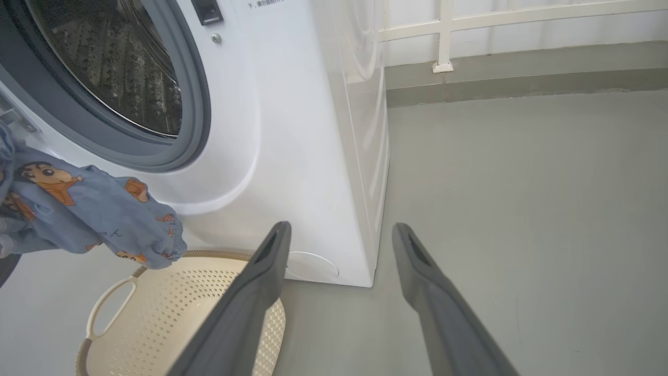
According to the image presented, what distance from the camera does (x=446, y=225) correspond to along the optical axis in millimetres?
524

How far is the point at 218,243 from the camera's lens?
0.439 m

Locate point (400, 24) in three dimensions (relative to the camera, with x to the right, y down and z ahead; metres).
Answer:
(0.216, -0.524, 0.819)

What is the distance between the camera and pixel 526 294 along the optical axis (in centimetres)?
39.9

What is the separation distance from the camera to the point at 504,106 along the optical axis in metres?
0.770

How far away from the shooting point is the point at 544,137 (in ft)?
2.093

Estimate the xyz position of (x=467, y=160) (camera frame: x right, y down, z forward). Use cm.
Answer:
(33.9, -6.5, 64.3)

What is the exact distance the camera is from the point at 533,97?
2.527 ft

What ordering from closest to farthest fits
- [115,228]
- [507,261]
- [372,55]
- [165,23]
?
[165,23]
[115,228]
[372,55]
[507,261]

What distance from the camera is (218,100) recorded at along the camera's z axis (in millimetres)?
263

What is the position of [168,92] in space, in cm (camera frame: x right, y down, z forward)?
(-39.5, -22.1, 59.4)

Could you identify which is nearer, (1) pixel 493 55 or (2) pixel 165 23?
(2) pixel 165 23

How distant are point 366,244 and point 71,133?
46.2 cm

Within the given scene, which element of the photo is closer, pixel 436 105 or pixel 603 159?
pixel 603 159

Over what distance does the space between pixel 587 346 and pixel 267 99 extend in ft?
1.713

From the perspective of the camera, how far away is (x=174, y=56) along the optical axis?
23.5 centimetres

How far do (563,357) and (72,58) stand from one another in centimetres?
86.5

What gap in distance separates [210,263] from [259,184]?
0.237 m

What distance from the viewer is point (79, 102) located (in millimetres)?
379

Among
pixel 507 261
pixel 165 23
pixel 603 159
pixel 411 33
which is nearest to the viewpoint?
pixel 165 23

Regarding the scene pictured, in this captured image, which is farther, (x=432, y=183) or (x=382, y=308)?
(x=432, y=183)

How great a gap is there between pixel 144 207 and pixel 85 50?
1.221 ft

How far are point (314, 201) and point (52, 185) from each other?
0.869 feet
